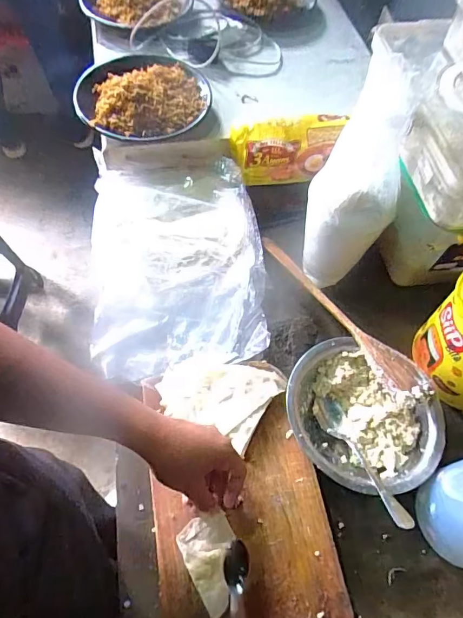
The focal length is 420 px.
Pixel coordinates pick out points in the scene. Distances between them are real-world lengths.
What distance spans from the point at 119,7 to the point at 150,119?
1.043 ft

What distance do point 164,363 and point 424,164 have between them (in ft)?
1.290

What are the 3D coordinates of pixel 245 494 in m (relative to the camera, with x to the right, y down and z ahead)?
(0.016, 0.212, 0.482)

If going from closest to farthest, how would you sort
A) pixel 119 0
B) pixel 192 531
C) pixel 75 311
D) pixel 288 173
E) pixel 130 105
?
pixel 192 531
pixel 130 105
pixel 288 173
pixel 119 0
pixel 75 311

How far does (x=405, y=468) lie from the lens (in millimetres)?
490

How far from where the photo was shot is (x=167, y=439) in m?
0.412

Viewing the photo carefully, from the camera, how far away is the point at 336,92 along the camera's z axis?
0.820 metres

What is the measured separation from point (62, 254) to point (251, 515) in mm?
1398

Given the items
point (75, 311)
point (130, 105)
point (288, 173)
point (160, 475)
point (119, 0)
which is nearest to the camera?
point (160, 475)

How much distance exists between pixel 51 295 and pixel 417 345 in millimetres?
1331

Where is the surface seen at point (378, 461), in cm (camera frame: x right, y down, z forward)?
(17.6, 18.2, 50.2)

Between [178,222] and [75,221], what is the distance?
131.2 cm

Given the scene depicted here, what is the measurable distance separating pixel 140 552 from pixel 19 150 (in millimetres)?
1894

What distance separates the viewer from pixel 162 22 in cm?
83.0

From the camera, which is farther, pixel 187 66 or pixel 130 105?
pixel 187 66

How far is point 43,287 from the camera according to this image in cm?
154.7

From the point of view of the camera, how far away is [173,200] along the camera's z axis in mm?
637

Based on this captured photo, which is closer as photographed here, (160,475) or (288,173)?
(160,475)

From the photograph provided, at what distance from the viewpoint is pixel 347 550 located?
18.92 inches

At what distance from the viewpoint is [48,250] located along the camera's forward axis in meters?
1.648

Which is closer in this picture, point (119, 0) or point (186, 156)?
point (186, 156)

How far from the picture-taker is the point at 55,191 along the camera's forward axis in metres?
1.852

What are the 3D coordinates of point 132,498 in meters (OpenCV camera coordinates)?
(-0.116, 0.222, 0.494)
